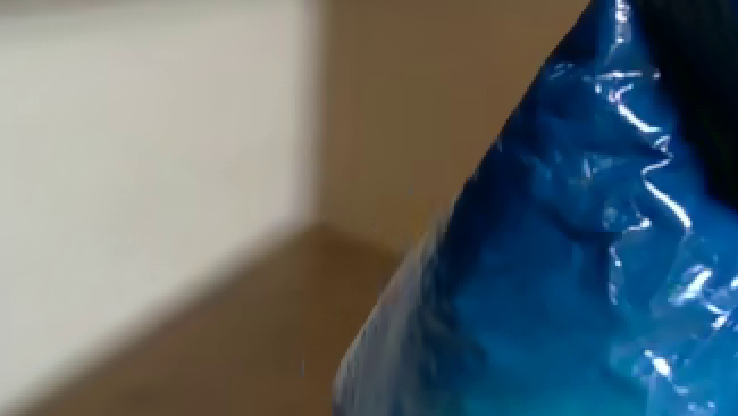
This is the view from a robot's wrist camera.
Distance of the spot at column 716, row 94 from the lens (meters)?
0.110 m from the camera.

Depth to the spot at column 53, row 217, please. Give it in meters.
Close to 0.733 m.

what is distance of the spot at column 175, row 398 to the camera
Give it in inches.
Roughly 31.3 in.

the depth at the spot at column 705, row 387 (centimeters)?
The camera is 9.7 cm from the spot at column 705, row 387.

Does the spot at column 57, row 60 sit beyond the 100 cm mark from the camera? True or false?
false

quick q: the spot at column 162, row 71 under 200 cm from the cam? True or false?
true

